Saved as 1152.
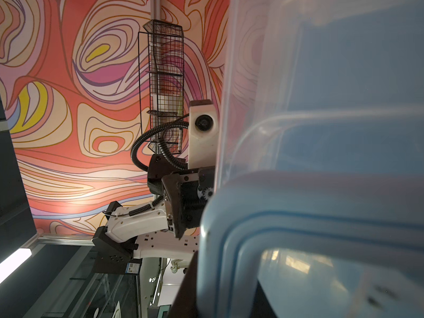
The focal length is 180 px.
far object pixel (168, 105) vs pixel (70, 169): Pixel (70, 169)
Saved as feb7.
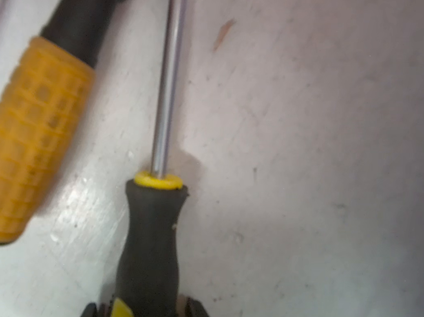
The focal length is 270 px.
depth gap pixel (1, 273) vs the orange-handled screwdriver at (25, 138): 2 centimeters
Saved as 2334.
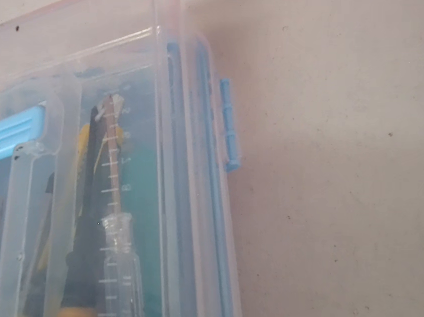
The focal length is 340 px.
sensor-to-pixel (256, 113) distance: 27 centimeters
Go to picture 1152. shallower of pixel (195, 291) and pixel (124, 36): Pixel (195, 291)
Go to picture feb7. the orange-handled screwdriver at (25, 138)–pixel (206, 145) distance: 5 centimeters
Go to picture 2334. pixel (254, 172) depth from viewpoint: 25 centimeters
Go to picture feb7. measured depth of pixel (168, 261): 8 centimeters
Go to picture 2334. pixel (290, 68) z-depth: 28 centimeters
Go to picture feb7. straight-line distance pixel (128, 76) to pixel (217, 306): 8 centimeters
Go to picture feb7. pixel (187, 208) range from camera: 9 centimeters
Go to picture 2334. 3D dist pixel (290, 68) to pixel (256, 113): 4 centimeters
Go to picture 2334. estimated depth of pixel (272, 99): 27 centimeters
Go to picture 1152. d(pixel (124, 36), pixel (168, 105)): 26 centimeters
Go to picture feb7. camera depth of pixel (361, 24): 9 centimeters
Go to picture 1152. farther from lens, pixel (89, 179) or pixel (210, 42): Pixel (89, 179)
